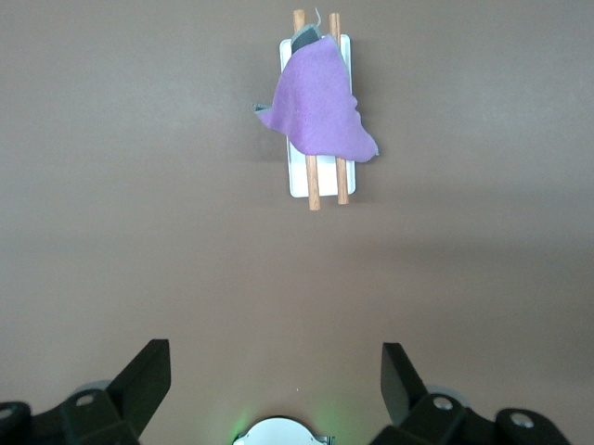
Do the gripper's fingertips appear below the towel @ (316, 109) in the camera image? Yes.
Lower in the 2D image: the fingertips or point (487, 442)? Point (487, 442).
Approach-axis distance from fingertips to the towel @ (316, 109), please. 29.7 cm.
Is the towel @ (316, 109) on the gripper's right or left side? Right.
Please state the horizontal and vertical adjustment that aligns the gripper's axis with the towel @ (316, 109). Right by 3.1 cm, up by 18.1 cm.
